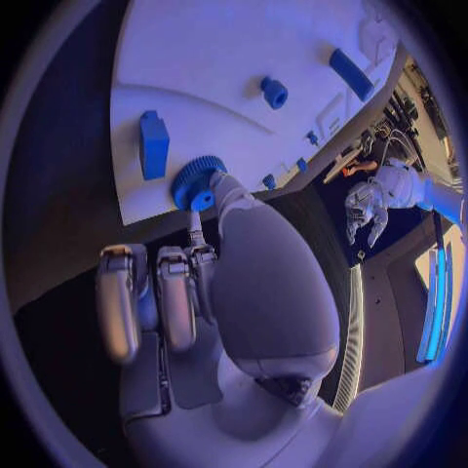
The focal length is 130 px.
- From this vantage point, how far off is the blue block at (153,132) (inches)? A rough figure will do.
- 2 in.
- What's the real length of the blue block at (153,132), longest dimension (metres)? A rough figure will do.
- 0.03 m.
